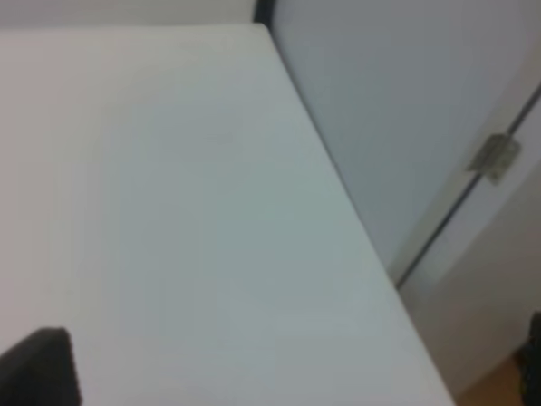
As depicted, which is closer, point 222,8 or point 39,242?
point 39,242

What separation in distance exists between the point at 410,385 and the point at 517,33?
316mm

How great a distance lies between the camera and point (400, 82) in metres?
0.515

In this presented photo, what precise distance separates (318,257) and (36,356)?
1.587ft

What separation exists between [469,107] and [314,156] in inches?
9.98

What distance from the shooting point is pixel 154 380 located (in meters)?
0.466

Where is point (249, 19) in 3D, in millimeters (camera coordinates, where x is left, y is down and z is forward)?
(30, -263, 798)

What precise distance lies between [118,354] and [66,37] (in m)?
0.414

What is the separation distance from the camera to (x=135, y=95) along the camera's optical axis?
65.7 centimetres

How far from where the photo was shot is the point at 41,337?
0.110m

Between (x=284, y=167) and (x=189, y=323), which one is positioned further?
(x=284, y=167)

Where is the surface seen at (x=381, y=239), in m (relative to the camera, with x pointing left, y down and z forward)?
(-0.118, 0.039, 0.584)

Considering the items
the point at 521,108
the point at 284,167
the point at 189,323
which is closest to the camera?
the point at 521,108

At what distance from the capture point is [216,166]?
24.43 inches

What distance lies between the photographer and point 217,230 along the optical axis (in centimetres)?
56.9

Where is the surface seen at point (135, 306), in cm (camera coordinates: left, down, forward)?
(12.2, 9.4, 50.1)

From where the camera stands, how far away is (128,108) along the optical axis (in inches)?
25.25

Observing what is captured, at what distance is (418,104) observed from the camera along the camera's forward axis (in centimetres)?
49.5

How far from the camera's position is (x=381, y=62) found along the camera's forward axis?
539 mm

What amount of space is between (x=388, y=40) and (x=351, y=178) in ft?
0.539

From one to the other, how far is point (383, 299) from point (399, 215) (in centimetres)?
8.8

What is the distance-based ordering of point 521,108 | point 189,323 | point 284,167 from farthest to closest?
point 284,167 → point 189,323 → point 521,108

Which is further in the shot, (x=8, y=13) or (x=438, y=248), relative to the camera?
(x=8, y=13)
